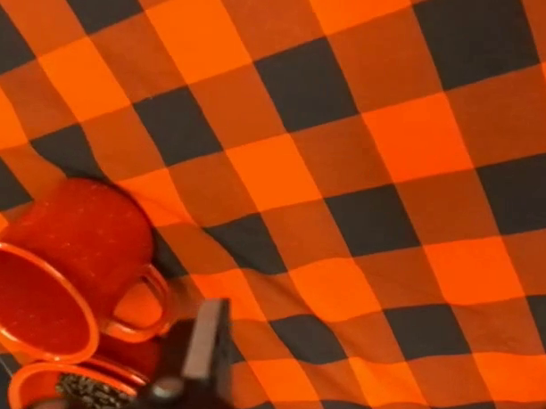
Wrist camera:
Measured from the camera, the point at x=268, y=114 is 0.337 m away.
Measured from the camera, the point at x=530, y=91 is 0.278 m away.
Measured from the camera, the point at x=405, y=46 is 0.289 m away.
